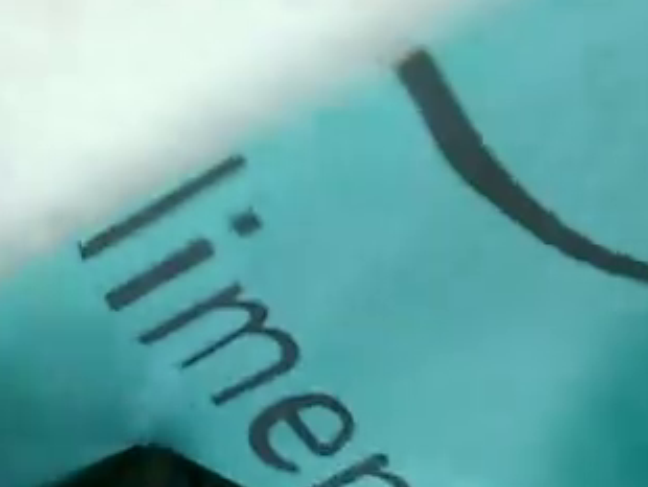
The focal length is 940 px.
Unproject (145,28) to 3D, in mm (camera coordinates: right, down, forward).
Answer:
(-19, -22, 99)

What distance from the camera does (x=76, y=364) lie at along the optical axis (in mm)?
116

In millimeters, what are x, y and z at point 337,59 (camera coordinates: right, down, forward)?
(1, -20, 106)

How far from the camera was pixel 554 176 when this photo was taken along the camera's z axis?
120mm

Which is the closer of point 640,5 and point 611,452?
point 640,5

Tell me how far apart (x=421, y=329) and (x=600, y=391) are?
0.030 metres

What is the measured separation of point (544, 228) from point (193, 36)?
51 mm

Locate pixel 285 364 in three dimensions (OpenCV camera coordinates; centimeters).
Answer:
(-0.5, 1.6, 12.4)

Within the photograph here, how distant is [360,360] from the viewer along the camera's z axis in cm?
12.6

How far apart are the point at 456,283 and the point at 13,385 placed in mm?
58

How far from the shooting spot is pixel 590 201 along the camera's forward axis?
12.3 centimetres

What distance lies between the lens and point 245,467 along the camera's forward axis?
0.426ft

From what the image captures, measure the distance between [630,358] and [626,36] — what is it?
0.147 feet

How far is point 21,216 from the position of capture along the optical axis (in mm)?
106

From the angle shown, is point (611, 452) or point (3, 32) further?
point (611, 452)

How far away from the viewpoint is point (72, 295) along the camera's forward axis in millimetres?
113

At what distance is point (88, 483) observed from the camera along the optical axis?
0.116 m

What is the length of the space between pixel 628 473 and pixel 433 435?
31 mm

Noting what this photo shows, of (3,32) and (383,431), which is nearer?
(3,32)

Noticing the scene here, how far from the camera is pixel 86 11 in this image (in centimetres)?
9.7
